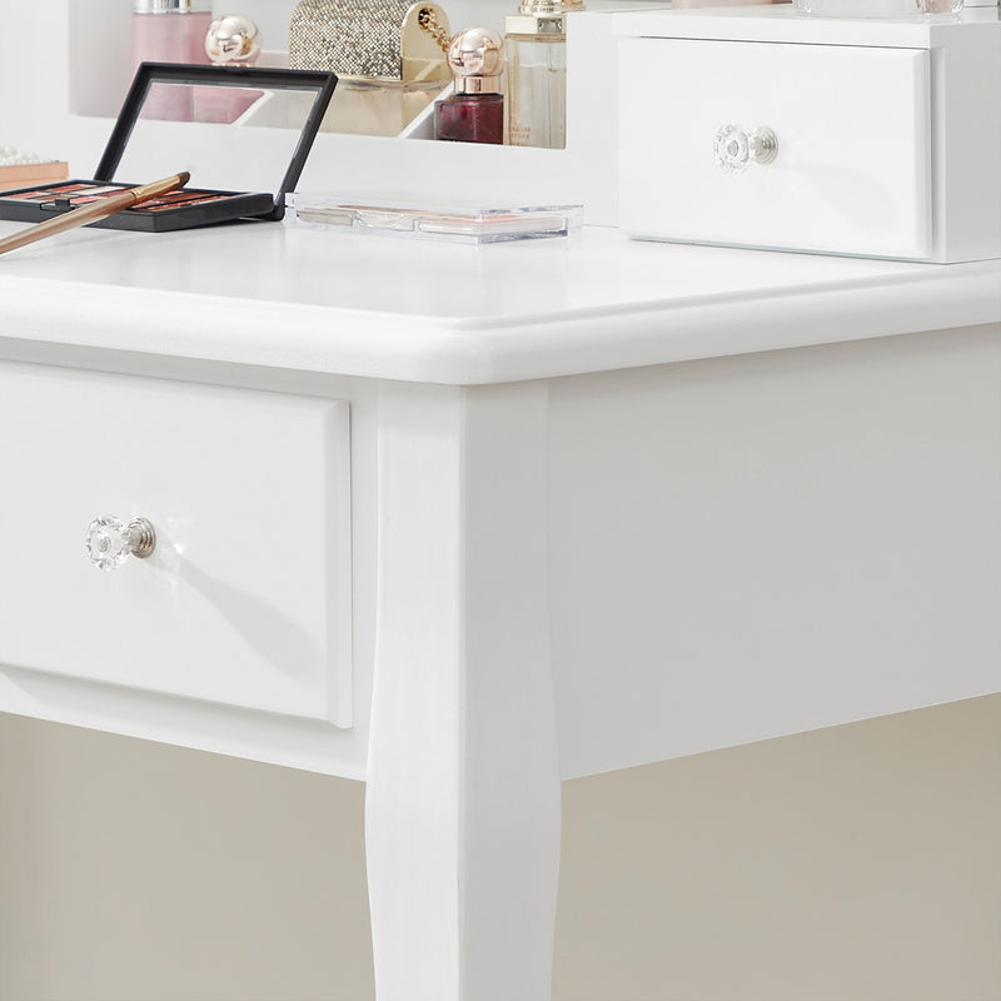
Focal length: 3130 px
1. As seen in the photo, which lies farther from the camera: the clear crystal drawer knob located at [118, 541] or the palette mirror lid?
palette mirror lid
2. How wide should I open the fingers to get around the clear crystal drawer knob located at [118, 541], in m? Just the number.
0.02
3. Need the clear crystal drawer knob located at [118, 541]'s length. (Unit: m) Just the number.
0.03
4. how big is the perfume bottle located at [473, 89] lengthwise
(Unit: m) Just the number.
0.06
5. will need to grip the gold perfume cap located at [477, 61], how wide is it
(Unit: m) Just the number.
0.03
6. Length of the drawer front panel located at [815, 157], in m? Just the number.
0.13
